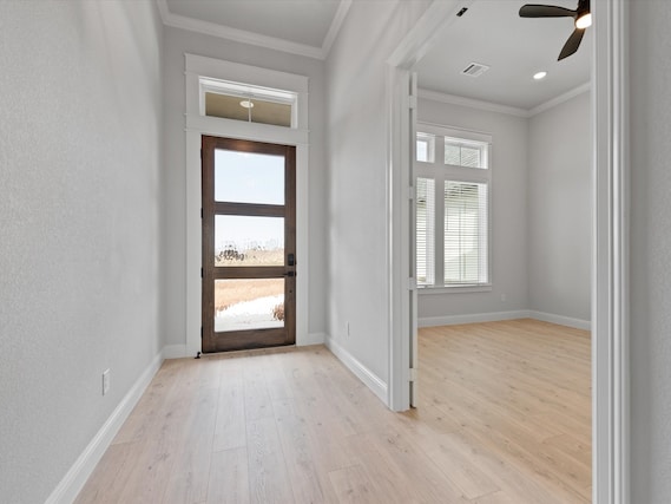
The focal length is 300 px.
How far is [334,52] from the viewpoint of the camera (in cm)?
342

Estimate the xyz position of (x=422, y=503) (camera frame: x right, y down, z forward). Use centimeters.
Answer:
(38, 108, 131)

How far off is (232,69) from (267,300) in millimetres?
2621

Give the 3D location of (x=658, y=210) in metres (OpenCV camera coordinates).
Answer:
(0.85, -0.11, 0.81)

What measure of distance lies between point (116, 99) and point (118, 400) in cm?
188

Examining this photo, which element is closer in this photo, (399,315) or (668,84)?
(668,84)

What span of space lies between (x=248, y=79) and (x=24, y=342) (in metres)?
3.27

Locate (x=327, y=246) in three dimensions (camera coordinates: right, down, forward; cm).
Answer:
(-10, -7, 362)

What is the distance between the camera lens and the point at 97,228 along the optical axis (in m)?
1.61

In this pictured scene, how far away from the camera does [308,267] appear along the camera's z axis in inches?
142

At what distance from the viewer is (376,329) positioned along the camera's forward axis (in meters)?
2.37

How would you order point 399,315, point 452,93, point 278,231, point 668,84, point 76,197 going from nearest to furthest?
point 668,84
point 76,197
point 399,315
point 278,231
point 452,93

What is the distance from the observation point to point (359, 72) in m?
2.73

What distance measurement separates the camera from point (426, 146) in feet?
15.7

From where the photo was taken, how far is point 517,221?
203 inches

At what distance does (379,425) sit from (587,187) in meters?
4.64

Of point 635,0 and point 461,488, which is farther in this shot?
point 461,488

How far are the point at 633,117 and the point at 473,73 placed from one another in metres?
4.04

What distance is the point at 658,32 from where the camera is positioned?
2.64 feet

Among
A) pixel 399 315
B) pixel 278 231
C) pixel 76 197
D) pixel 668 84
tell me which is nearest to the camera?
pixel 668 84

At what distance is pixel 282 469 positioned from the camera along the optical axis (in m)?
1.52

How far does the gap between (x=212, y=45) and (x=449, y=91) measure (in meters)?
3.37
